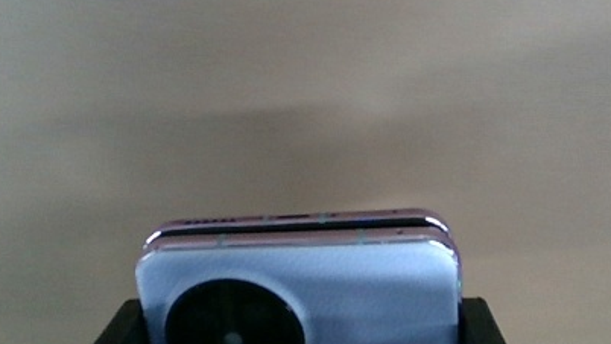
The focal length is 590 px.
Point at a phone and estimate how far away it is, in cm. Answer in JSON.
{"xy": [306, 331], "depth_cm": 13.1}
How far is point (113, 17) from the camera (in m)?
0.223
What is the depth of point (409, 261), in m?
0.128
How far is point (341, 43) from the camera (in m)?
0.223
